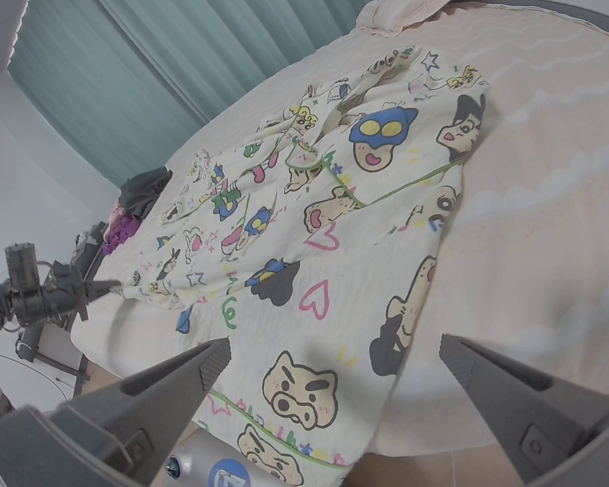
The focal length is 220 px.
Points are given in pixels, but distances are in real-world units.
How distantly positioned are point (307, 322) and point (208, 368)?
0.185ft

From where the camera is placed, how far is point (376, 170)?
5.76 inches

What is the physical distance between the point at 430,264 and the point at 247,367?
12.2 centimetres

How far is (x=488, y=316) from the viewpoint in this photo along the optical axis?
0.077 metres

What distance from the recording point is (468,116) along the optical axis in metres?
0.116

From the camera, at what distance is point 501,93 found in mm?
131

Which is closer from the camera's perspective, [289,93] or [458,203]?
[458,203]

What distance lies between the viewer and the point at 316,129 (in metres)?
0.237

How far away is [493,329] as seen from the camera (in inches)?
2.89

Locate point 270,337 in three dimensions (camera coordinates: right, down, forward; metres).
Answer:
(-0.021, 0.056, 0.129)

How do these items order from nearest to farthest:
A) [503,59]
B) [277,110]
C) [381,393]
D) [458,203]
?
[381,393]
[458,203]
[503,59]
[277,110]

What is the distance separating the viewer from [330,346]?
0.344 feet

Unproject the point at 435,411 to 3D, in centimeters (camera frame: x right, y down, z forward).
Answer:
(5.5, 7.4, 7.3)

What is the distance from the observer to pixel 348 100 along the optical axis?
0.225m

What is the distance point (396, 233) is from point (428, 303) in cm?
4.1

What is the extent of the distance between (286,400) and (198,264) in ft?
0.597

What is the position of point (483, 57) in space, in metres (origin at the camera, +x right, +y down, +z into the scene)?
(0.223, -0.238, 0.171)

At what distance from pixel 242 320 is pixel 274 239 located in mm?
64

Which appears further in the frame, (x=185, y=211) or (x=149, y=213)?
(x=149, y=213)

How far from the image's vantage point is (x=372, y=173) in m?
0.147

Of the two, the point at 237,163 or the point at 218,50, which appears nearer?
the point at 237,163

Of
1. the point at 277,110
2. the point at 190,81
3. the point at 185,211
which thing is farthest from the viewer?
the point at 190,81

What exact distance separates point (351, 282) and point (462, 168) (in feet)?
0.343
